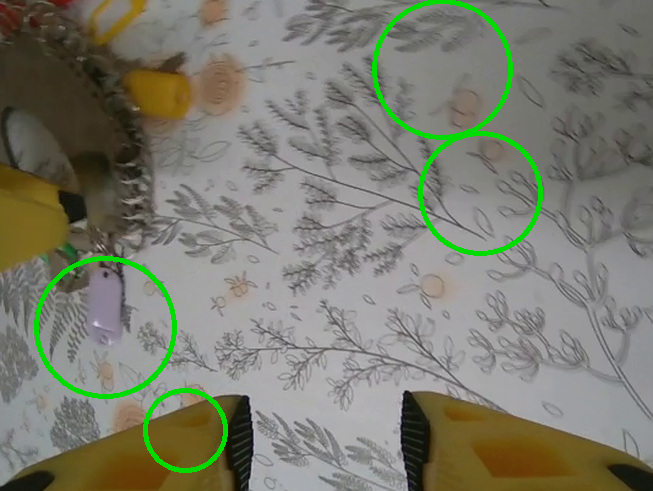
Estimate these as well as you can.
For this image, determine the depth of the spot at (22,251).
It's roughly 19.1cm from the lens.
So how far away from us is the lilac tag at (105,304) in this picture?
About 27.8cm from the camera.
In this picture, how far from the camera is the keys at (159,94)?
24.3cm or so.
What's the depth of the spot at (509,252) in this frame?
It's roughly 17.1cm from the lens.
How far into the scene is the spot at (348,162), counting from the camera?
About 19.9cm from the camera.
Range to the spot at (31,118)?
That's 30.9cm.
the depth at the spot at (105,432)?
That's 29.3cm.
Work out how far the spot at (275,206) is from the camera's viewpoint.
I'd estimate 21.9cm.
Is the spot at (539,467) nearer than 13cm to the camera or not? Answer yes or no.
yes
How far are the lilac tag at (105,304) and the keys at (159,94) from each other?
12.6cm or so.
